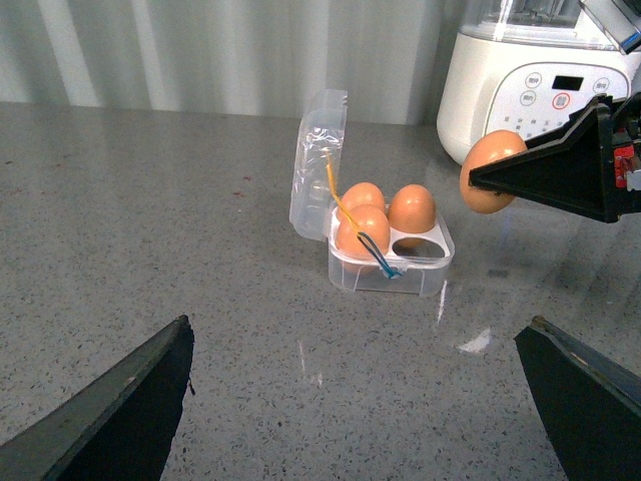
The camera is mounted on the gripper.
What's the camera's distance to the spot at pixel (558,60)?
=> 17.1 inches
Say how far the spot at pixel (230,448) is from the spot at pixel (310,75).
=> 25.6 inches
Estimate how far from the lens the spot at pixel (113,216) is.
=> 16.2 inches
Let me know the depth of the spot at pixel (558,43).
=> 17.4 inches
